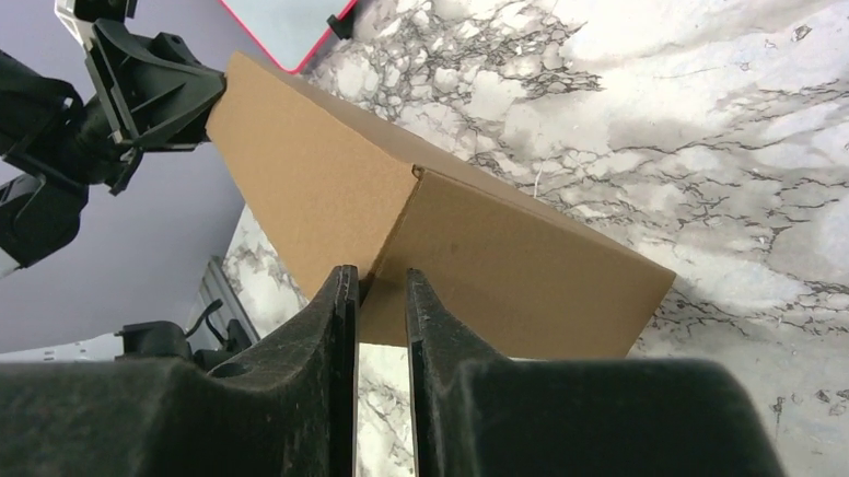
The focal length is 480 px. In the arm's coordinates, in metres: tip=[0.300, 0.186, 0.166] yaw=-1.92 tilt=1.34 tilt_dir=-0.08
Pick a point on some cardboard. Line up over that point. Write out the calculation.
Cardboard: at (361, 197)
Going straight down, the gripper lands at: (631, 320)
Offset right in the image: about -0.001 m
Offset up in the image: about 0.025 m
Image right, in the arm's axes = (cos(yaw), sin(yaw)) = (cos(-1.92), sin(-1.92)) = (-0.342, -0.940)
Image up, in the arm's axes = (-sin(yaw), cos(yaw)) = (0.940, -0.342)
Move = offset right * image right + offset up * image up = -0.001 * (-0.342, -0.940) + 0.025 * (0.940, -0.342) = (0.024, -0.008) m
New position = tip + move = (0.300, 0.186) + (0.024, -0.008) = (0.324, 0.178) m
Length of the move = sqrt(0.024^2 + (-0.008)^2) = 0.025 m
Lined up already (within 0.02 m)? 0.025 >= 0.02, so no
